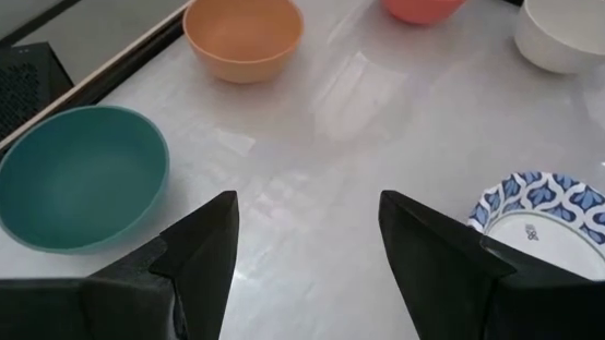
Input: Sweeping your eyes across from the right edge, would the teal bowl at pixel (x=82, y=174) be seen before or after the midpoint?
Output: after
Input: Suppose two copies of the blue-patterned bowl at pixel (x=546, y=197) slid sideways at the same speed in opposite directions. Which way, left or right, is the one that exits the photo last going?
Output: left
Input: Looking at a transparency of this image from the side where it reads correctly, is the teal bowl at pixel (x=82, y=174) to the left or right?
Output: left
